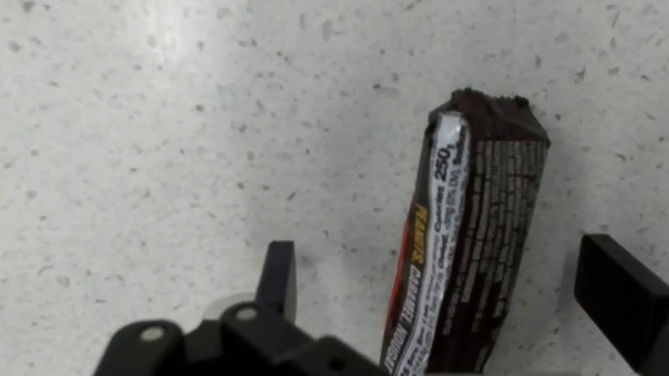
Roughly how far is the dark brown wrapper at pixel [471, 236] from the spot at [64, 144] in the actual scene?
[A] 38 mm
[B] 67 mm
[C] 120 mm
C
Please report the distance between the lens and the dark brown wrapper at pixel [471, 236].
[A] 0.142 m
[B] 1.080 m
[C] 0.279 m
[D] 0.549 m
A
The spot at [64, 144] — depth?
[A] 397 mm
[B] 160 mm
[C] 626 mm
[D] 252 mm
B
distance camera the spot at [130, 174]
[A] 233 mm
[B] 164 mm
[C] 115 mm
B
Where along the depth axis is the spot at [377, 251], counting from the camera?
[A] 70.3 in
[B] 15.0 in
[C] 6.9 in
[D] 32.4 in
C
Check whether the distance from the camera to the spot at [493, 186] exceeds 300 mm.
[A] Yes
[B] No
B
